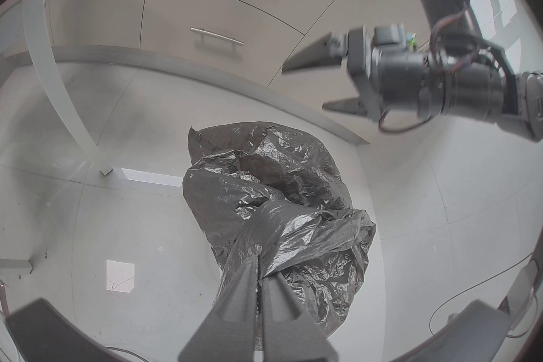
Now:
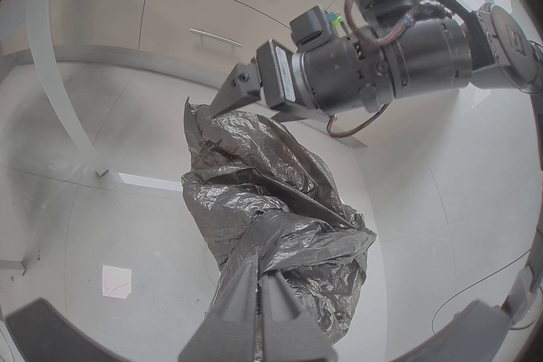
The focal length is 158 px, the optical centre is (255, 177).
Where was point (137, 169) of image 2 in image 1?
[141, 167]
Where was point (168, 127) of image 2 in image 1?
[170, 126]
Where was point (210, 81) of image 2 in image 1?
[213, 80]
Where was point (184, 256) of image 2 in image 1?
[187, 251]
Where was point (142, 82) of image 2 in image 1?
[144, 81]
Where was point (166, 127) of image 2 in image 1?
[169, 126]
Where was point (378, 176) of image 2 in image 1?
[380, 174]
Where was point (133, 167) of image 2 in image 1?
[137, 166]
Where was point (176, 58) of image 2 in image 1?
[177, 56]
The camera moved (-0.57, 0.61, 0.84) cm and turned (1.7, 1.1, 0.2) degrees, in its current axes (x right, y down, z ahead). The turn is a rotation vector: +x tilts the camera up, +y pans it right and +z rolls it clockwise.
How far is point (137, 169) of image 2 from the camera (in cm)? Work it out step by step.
In image 1: (141, 167)
Lens distortion: too large to triangulate
Estimated depth ≈ 33.3 cm
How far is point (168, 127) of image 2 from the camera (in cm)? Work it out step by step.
In image 1: (170, 126)
Lens distortion: too large to triangulate
Estimated depth ≈ 41.6 cm
